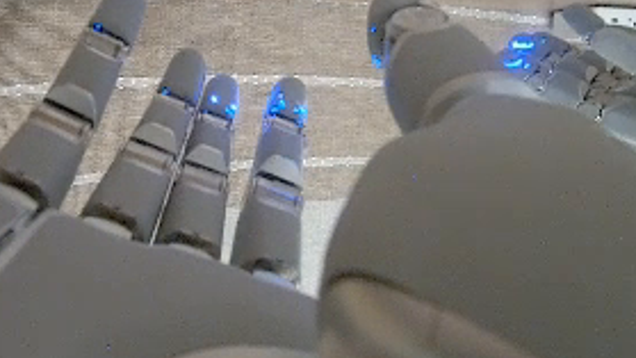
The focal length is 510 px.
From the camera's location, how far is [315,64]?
0.72 meters

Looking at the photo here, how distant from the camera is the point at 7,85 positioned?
53.2cm

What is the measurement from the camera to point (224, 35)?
0.65 metres

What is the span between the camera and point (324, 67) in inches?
28.52

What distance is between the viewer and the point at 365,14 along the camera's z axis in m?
0.74

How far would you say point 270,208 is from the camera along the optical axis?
11.3cm

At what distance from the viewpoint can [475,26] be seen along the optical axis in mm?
821

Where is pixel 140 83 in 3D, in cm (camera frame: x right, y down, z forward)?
(-22.5, -11.1, 60.2)

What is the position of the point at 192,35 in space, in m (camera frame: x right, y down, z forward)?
(-0.163, -0.172, 0.624)

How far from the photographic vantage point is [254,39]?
0.67 m

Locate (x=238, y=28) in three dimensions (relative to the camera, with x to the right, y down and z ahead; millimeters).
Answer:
(-108, -186, 652)

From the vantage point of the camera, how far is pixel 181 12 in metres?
0.61
